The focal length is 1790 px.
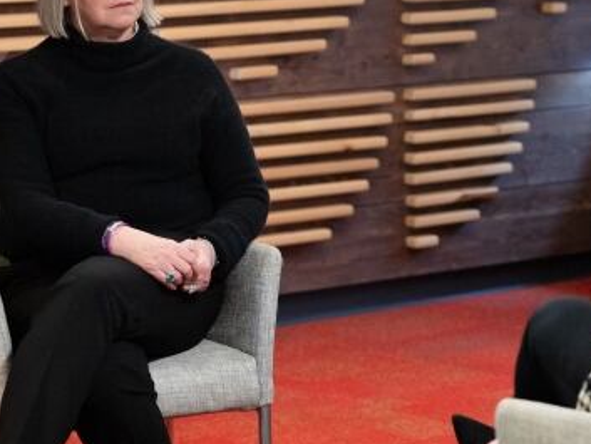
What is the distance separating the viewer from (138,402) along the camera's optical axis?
3.53 m

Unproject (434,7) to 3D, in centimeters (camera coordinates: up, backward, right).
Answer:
(79, -658, 51)

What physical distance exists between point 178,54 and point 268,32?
87.2 inches

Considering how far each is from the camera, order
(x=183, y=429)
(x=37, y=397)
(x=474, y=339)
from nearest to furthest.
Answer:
(x=37, y=397), (x=183, y=429), (x=474, y=339)

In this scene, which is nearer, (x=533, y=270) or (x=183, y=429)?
(x=183, y=429)

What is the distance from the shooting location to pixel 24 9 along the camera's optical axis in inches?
227

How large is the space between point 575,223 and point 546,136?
0.40 meters

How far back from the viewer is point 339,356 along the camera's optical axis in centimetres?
585

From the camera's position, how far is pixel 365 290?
668 centimetres

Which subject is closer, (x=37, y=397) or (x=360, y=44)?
(x=37, y=397)

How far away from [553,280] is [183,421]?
2409 mm

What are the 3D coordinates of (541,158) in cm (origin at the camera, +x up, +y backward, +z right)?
(25, -696, 96)

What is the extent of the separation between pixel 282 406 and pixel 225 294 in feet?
4.51

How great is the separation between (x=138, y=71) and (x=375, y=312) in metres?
2.80

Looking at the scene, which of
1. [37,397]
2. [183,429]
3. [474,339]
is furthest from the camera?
[474,339]

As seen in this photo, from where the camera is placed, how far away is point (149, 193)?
3.87 meters

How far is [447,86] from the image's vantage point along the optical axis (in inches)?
261

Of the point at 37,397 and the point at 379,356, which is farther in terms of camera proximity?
the point at 379,356

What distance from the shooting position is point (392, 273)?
6.69 metres

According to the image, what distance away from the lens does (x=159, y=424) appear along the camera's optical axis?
3547 millimetres

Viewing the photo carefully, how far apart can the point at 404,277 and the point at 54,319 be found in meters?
3.33

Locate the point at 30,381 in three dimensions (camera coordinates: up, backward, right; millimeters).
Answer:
(-301, -3444, -499)

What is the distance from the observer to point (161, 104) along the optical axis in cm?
389
